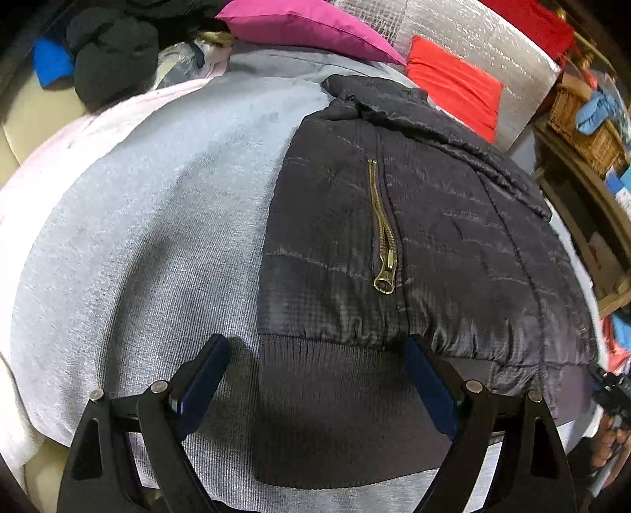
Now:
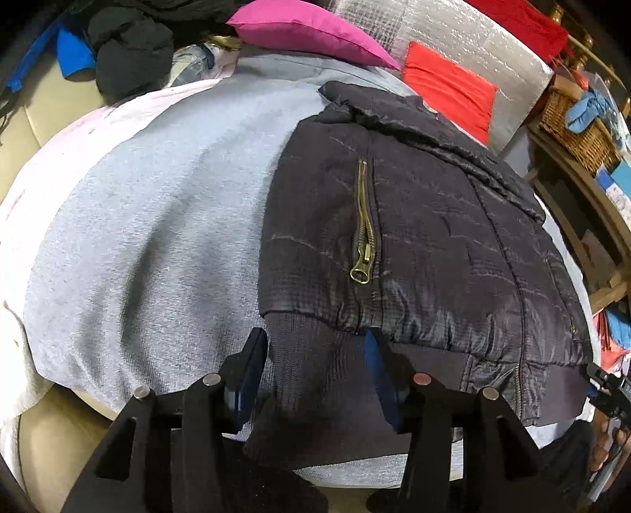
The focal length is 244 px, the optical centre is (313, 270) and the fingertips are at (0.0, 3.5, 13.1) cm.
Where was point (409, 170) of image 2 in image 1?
[420, 169]
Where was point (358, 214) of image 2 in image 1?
[375, 217]
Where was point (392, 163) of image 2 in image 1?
[403, 161]
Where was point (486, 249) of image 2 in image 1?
[499, 252]
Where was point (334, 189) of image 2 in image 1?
[344, 192]
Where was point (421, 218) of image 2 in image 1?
[436, 221]
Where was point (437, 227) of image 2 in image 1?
[449, 231]
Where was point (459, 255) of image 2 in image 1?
[475, 259]
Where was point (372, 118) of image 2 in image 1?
[379, 115]
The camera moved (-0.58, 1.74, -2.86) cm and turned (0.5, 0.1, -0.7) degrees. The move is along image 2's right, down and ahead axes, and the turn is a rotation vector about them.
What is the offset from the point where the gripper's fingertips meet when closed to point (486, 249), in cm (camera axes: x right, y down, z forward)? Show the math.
Match in image 1: (499, 252)
Lens distortion: too large to triangulate
Depth by eye ≈ 18.3 cm
Right of the camera ≈ 16.0 cm
Down from the camera ≈ -1.9 cm
From the fingertips = (right, down, depth) - fingertips = (16.0, -1.9, 18.3) - (0.0, 3.5, 13.1) = (16.0, -5.4, 5.2) cm
Between the fingers? no
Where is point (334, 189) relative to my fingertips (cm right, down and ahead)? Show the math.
Match in image 1: (344, 192)
Lens distortion: too large to triangulate
Depth by eye ≈ 16.4 cm
Right of the camera ≈ 1.5 cm
Down from the camera ≈ -5.7 cm
From the fingertips = (right, down, depth) - fingertips = (1.5, -5.7, 16.4) - (0.0, 3.5, 13.1) = (1.5, -9.2, 3.3) cm
Between the fingers? no
